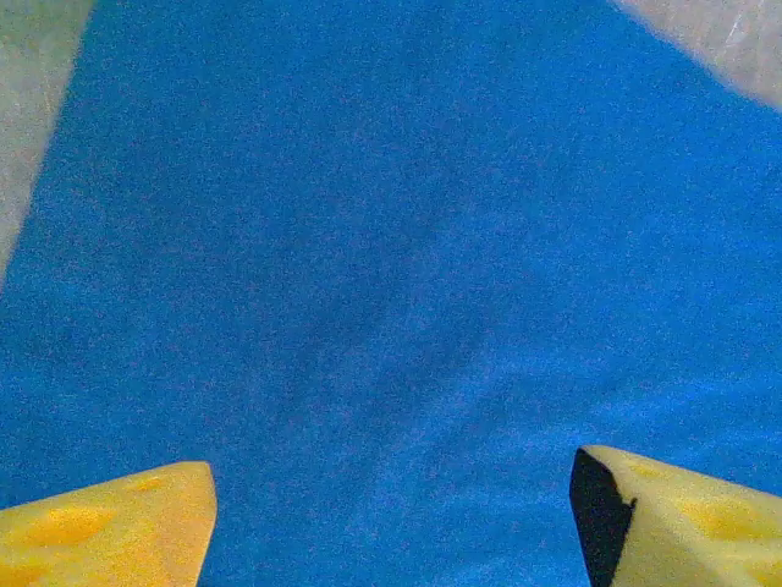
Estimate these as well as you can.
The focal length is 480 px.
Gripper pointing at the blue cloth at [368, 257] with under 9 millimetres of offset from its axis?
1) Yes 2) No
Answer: 2)
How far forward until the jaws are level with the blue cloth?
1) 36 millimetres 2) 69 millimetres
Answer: 2)
